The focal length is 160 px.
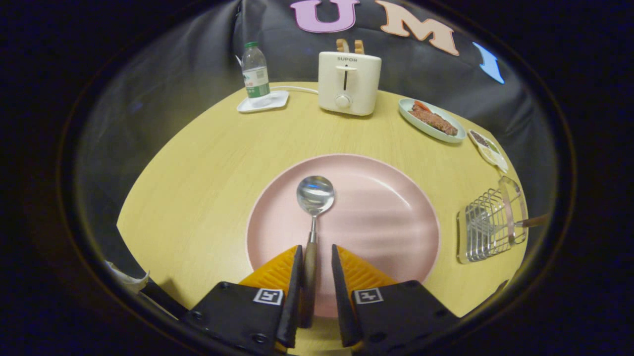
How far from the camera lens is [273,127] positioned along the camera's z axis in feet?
1.017

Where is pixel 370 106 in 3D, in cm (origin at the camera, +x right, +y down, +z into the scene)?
(10.9, -19.4, 30.0)

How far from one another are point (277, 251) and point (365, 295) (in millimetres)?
115

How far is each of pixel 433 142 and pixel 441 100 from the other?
448mm

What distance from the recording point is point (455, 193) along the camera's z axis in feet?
0.697

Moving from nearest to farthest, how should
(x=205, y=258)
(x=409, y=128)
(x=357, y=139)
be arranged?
(x=205, y=258) < (x=357, y=139) < (x=409, y=128)

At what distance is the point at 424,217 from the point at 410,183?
53 millimetres

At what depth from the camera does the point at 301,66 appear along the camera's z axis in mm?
516

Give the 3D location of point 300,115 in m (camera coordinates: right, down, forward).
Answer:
(-0.045, -0.178, 0.336)

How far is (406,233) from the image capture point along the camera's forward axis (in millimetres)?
165

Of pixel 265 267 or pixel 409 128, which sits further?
pixel 409 128

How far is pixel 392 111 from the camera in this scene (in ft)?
1.208

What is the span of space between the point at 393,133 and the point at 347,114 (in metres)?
0.117

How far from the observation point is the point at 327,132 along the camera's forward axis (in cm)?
29.6

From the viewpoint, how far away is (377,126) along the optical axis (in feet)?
1.029

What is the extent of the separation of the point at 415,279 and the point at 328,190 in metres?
0.157

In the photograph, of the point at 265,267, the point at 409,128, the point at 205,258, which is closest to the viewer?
the point at 265,267

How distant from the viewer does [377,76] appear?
23.8 centimetres

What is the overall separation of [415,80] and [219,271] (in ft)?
2.807

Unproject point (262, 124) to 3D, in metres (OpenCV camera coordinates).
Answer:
(-0.128, -0.152, 0.319)

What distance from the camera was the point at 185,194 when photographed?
0.206 metres

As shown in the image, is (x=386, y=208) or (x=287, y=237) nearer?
(x=287, y=237)

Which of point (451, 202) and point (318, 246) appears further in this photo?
point (451, 202)
